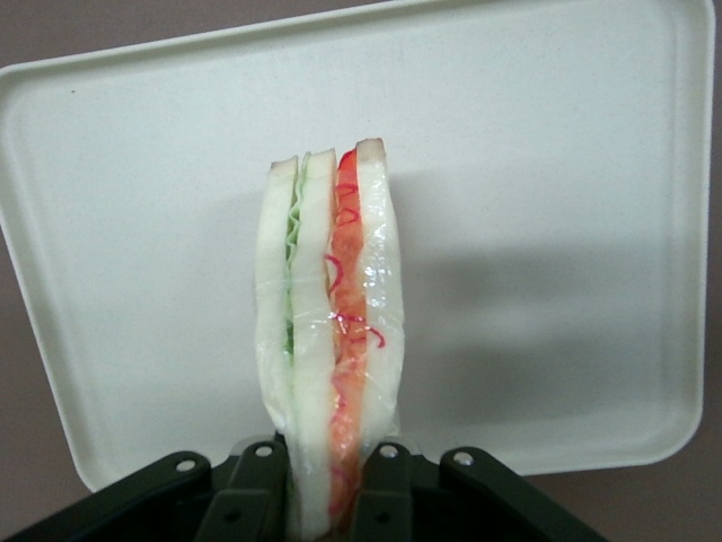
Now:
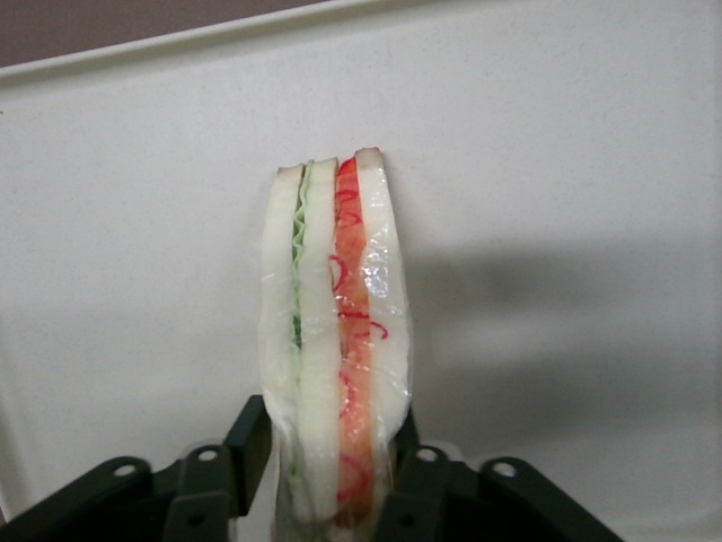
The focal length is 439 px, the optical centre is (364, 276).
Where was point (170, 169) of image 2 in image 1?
[216, 143]
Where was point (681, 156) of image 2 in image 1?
[636, 142]
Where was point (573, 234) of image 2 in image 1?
[548, 204]
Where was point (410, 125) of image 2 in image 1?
[417, 111]
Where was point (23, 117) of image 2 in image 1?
[92, 97]
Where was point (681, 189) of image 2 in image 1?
[636, 169]
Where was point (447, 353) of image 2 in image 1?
[442, 302]
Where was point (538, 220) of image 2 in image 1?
[520, 192]
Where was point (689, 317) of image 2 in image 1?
[640, 275]
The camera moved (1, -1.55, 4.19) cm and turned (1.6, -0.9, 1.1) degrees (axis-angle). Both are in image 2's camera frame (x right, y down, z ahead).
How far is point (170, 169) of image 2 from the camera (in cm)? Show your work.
Same point in image 1: (216, 143)
Lens distortion: small
Without the rotation = (216, 143) rotated by (-1.6, 0.9, -1.1) degrees = (222, 160)
Shift in x = 222 - 170 = 52 px
Pixels from centre = 222 - 364 = -142 px
Depth = (focal length * move right - pixels from centre * move ahead) / shift = (439 * 1 - (-142) * 4.19) / 52 = (439 - (-594.98)) / 52 = 1033.98 / 52 = 19.9 cm
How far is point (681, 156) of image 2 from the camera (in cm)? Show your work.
Same point in image 1: (636, 142)
Lens distortion: small
Without the rotation = (636, 142) rotated by (-1.6, 0.9, -1.1) degrees = (641, 149)
Shift in x = 641 - 681 = -40 px
Pixels from centre = 641 - 364 = 277 px
Depth = (focal length * move right - pixels from centre * move ahead) / shift = (439 * 1 - 277 * 4.19) / (-40) = (439 - 1160.63) / (-40) = -721.63 / (-40) = 18.0 cm
